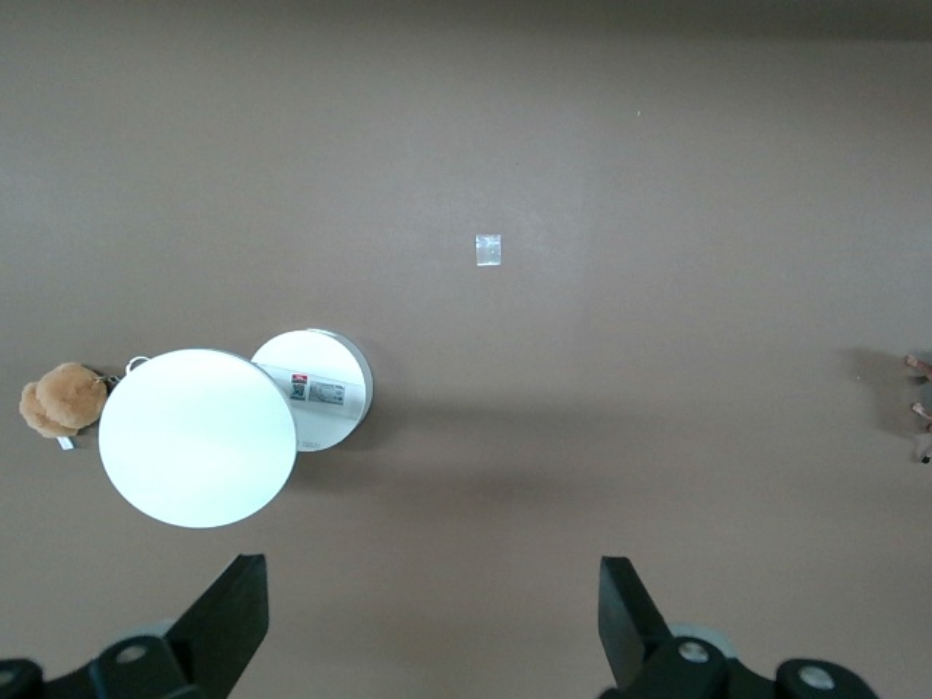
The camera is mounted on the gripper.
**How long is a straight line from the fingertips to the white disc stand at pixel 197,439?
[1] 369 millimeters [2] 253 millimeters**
[2]

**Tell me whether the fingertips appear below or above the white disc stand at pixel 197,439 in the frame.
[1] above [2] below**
[2]

